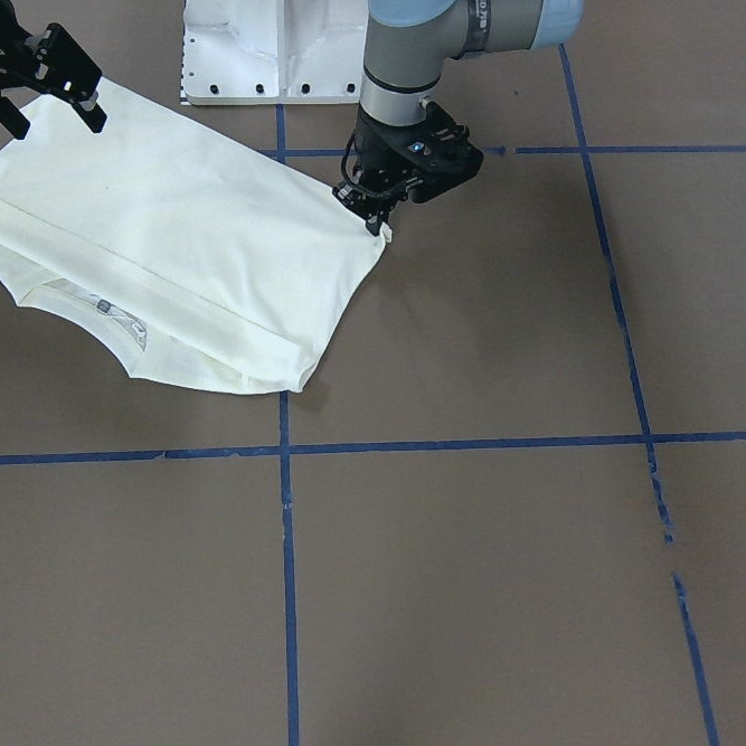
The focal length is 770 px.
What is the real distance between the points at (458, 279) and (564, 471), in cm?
25.7
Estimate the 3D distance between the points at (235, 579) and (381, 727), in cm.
19.7
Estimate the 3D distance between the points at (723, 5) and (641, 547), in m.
0.835
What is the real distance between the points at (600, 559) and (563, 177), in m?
0.490
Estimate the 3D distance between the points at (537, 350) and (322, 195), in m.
0.316
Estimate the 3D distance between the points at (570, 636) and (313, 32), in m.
0.802
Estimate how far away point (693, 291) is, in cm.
94.0
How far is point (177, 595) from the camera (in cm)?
77.1
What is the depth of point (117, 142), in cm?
97.2
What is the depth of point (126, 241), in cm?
92.4
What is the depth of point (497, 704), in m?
0.738
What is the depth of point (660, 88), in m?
1.069
